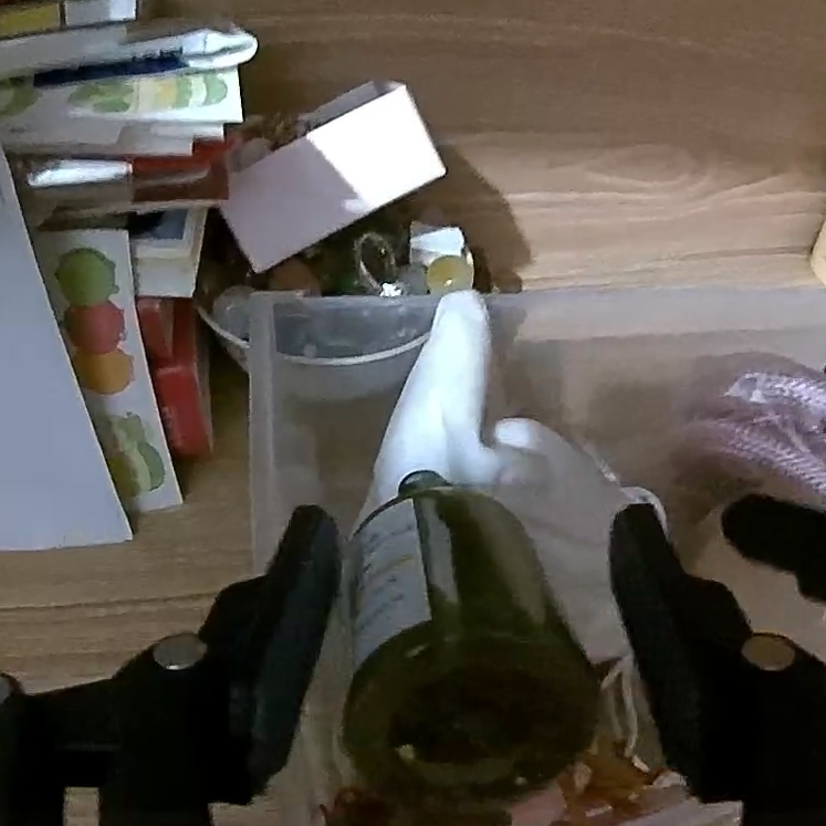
Treating the picture as a map oriented with north at the top, which is further south: the dark green spray bottle seen at (467, 642) or the white cloth pouch?

the dark green spray bottle

If the two objects were slid sideways until they lined up along the camera's line of sight, which would block the other from view, the dark green spray bottle seen at (467, 642) or the white cloth pouch?

the dark green spray bottle

With fake shallow focus locked on the nearest part of the scene, which of the white cloth pouch or the dark green spray bottle seen at (467, 642) would look crisper?

the dark green spray bottle

